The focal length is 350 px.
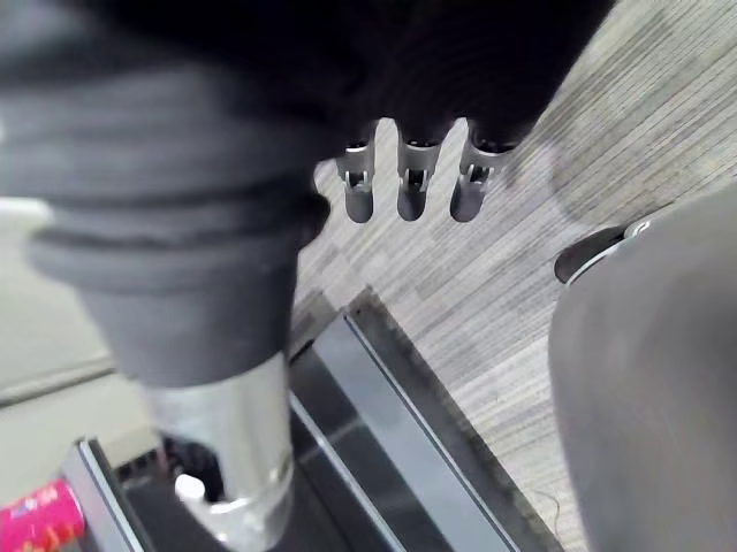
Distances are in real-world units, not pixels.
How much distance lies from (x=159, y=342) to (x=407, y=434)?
1.851 ft

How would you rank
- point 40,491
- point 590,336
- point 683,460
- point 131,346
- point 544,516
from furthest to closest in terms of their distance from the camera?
point 544,516 > point 40,491 > point 590,336 > point 683,460 > point 131,346

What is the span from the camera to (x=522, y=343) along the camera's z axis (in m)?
0.58

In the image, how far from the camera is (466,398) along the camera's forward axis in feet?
2.11

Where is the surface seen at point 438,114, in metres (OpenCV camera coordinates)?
(0.018, -0.039, 0.078)

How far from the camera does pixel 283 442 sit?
84 mm

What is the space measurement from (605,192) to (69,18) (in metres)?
0.62

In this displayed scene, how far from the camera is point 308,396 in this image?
65.5cm

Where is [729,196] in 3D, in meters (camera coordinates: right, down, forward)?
(0.154, -0.038, 0.142)

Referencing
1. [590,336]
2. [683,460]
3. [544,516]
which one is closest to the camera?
[683,460]

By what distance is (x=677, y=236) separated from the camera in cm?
14.3

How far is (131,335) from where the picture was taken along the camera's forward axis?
6.0 centimetres

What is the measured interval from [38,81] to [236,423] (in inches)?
2.48

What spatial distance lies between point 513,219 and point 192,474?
590mm

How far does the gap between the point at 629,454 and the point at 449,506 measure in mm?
521

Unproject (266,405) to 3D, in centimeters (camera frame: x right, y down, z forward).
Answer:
(-2.0, 2.5, 7.5)

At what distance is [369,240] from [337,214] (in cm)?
9.2

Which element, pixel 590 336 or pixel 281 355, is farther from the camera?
pixel 590 336

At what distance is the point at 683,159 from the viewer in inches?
18.04

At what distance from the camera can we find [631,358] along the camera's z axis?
0.13 m

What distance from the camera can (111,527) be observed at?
1.397 ft

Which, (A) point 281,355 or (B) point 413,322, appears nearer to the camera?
(A) point 281,355

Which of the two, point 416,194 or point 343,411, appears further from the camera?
point 343,411
